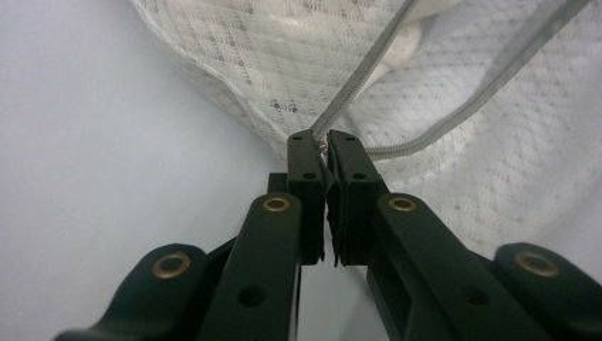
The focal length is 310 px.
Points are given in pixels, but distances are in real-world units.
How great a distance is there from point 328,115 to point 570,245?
10.2 centimetres

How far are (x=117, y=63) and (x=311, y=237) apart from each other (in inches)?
5.99

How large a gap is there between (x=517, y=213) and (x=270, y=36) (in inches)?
5.19

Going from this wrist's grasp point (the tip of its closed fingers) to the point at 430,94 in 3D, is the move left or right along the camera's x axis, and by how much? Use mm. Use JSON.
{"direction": "right", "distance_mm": 49}

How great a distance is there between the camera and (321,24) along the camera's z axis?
0.500 feet

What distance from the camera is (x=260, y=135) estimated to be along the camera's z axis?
0.456 feet

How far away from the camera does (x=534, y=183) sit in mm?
120

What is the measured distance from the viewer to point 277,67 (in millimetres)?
146

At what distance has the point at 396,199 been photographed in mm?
74

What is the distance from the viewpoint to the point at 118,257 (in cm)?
12.7

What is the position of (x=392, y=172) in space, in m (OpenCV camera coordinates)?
(0.038, 0.001, 0.129)

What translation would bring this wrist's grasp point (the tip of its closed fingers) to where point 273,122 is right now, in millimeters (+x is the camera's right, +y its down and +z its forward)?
(-22, -22, 19)

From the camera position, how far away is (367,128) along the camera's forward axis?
13.4cm

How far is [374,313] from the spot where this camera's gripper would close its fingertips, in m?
0.054

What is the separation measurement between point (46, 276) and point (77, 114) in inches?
3.11

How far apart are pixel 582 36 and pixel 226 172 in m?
0.172

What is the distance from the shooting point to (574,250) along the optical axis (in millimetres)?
111

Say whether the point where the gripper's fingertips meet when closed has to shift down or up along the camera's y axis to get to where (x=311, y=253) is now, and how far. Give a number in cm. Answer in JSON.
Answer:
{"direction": "down", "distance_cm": 2.1}

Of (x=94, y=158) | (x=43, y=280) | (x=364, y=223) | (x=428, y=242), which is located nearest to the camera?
(x=428, y=242)

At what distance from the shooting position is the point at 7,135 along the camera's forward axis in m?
0.154

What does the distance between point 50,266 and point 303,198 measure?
118 millimetres

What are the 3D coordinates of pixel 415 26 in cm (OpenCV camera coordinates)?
(5.6, -7.1, 15.1)

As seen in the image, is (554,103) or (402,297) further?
(554,103)

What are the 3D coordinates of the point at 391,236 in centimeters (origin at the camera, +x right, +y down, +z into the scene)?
(1.9, 1.4, 6.4)

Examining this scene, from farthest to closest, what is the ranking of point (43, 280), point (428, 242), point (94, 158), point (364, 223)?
point (94, 158) > point (43, 280) > point (364, 223) > point (428, 242)

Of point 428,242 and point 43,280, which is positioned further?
point 43,280

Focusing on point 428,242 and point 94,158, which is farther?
point 94,158
